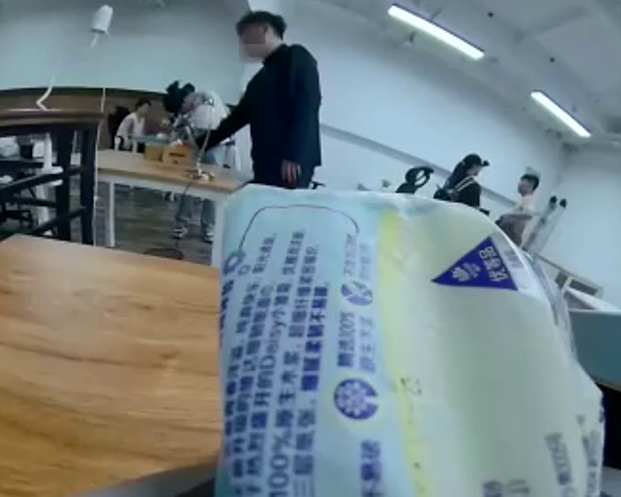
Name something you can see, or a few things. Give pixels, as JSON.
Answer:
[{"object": "wooden table", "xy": [6, 345]}, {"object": "packet", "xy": [398, 440]}]

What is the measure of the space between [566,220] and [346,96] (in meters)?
4.675

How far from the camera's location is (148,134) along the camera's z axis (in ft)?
14.890

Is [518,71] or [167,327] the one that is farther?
[518,71]

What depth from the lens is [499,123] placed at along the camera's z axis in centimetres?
444.4

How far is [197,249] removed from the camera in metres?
2.754

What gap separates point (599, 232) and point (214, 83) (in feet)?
22.330

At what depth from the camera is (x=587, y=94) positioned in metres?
2.956

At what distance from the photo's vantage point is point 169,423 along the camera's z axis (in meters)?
0.233

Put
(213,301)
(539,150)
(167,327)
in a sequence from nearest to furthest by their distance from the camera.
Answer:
1. (167,327)
2. (213,301)
3. (539,150)

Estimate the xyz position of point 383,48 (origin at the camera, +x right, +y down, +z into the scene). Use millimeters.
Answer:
(951, -3174, 4191)

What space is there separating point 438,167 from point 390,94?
144.5 cm

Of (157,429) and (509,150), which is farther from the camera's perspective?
(509,150)

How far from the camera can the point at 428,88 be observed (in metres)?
4.365

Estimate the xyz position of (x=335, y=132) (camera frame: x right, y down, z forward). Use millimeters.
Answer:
(344, -1866, 4689)

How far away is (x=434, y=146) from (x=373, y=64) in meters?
1.654

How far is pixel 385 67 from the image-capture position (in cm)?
429.7

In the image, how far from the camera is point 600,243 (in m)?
3.531
